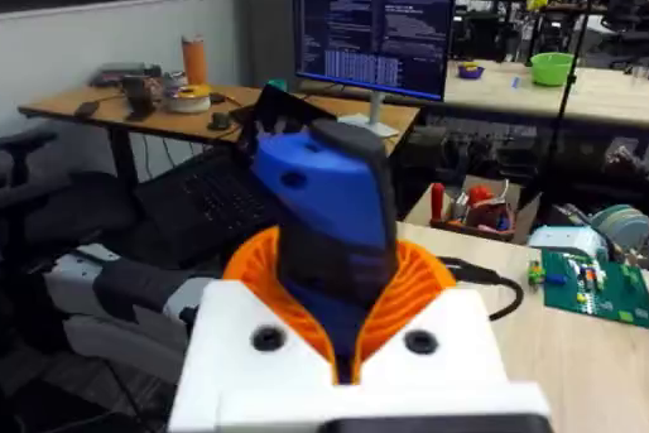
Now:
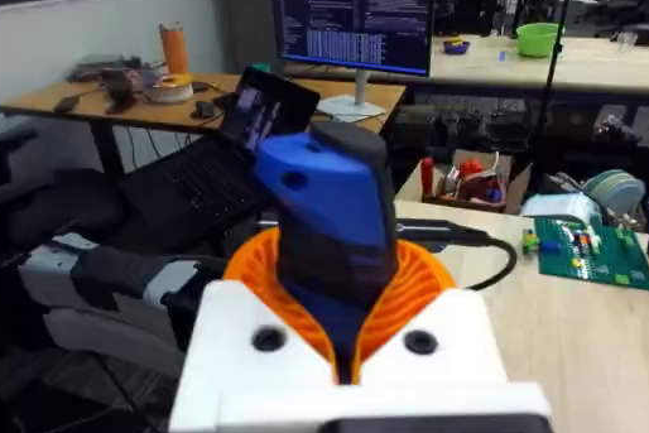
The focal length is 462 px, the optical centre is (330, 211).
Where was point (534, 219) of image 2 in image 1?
[541, 250]
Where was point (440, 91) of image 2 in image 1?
[452, 114]
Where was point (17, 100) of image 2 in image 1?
[39, 102]
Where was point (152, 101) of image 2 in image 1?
[170, 110]
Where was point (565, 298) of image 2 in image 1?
[568, 332]
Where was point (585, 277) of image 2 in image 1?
[589, 311]
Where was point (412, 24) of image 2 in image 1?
[429, 50]
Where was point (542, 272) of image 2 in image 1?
[546, 304]
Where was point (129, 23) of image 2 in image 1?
[151, 32]
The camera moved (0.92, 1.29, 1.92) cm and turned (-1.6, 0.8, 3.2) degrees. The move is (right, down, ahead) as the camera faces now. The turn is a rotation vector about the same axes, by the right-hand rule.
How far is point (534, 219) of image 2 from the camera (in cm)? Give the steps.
Same point in image 1: (541, 250)
Lens distortion: small
Corrected for the turn = (541, 250) rotated by (1.6, -0.8, -3.2) degrees = (534, 225)
Parallax in y = 225 − 219 = 6 px, too small to triangulate
Depth by eye ≈ 84.8 cm
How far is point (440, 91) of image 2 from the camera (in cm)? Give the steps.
Same point in image 1: (452, 114)
Lens distortion: small
Corrected for the turn = (452, 114) rotated by (1.6, -0.8, -3.2) degrees = (440, 94)
Parallax in y = 94 − 91 = 3 px, too small to triangulate
Depth by eye ≈ 211.9 cm
